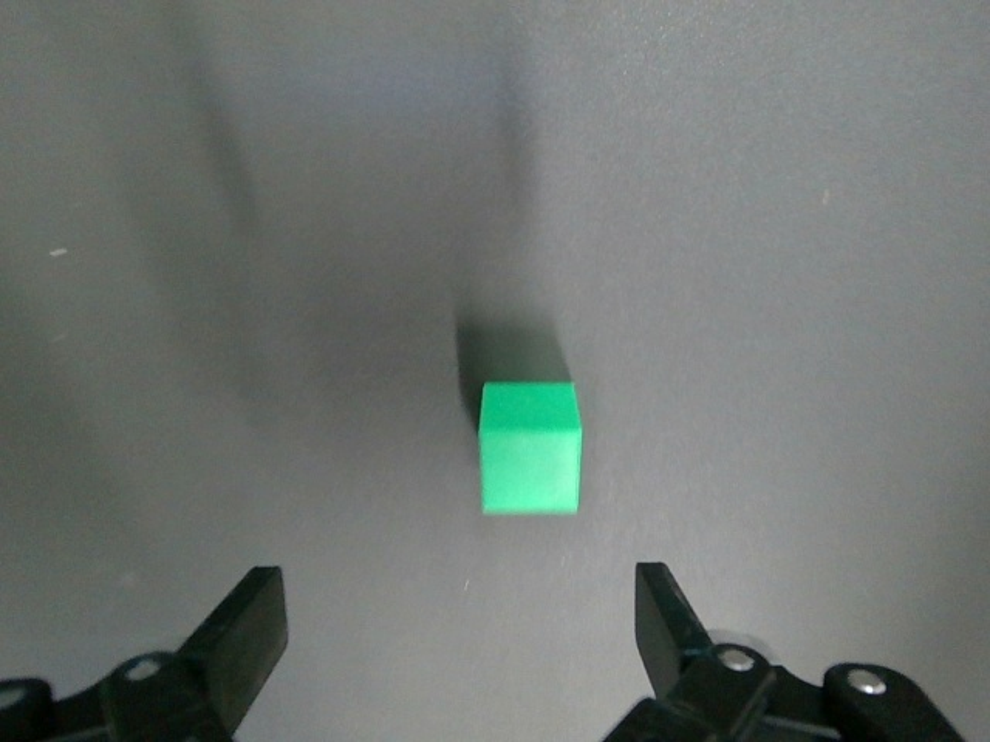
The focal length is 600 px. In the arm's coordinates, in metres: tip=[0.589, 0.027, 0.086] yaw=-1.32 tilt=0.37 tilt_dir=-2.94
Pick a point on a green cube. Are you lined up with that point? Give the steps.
Green cube: at (529, 447)
Going straight down, the gripper lands at: (477, 433)
Gap right in the picture ≈ 0.020 m
Gap up in the picture ≈ 0.014 m, after correcting for the viewing angle (in raw pixels, the point is below the landing spot)
Picture right, in the arm's axes = (cos(yaw), sin(yaw)) = (cos(-1.32), sin(-1.32)) = (0.248, -0.969)
Picture up, in the arm's axes = (-sin(yaw), cos(yaw)) = (0.969, 0.248)
Move = gap right · picture right + gap up · picture up = 0.020 · (0.248, -0.969) + 0.014 · (0.969, 0.248) = (0.019, -0.016) m
Goal = tip + move = (0.589, 0.027) + (0.019, -0.016) = (0.608, 0.011) m
Distance to move = √(0.019² + (-0.016)²) = 0.025 m
Lined up (within 0.02 m)? 0.025 ≥ 0.02, so no
